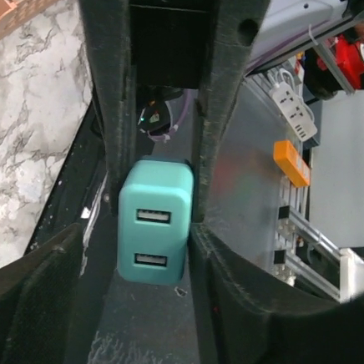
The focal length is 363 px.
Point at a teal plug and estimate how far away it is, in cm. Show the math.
Position in the image: (155, 221)
Edges: (148, 283), (159, 160)
Span in the image = √((159 − 148)² + (283 − 160)²) = 123 px
Actual span ≈ 4.9 cm
Distance from the camera = focal length × actual span / span in the image = 363 × 4.9 / 123 = 14.5 cm
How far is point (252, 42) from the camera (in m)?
0.13
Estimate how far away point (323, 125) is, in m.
2.90
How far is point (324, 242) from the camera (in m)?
0.91
